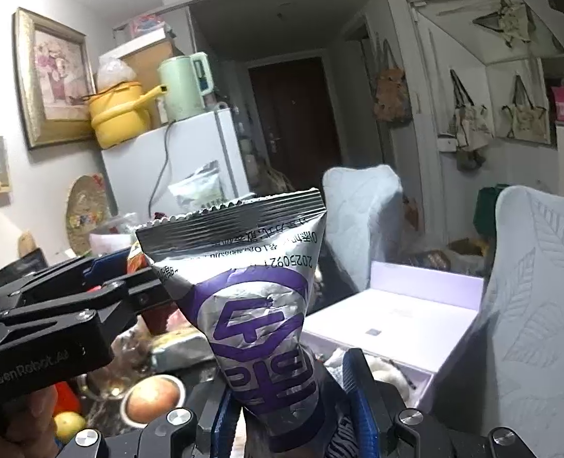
- Give me the depth of the spot at x=285, y=82. Give it in m. Number only.
= 3.64
- How far from the camera would you say the spot at x=294, y=117 is (m)? Number only.
= 3.78
- Please tell me the depth of the spot at x=170, y=116 as seen from the camera. Give it in m. Number only.
= 1.07
- Distance of the spot at x=494, y=41 from the lens (m)? Number only.
= 1.59
- From this vantage point, how far off is the spot at x=172, y=138 (m)? Number only.
= 1.06
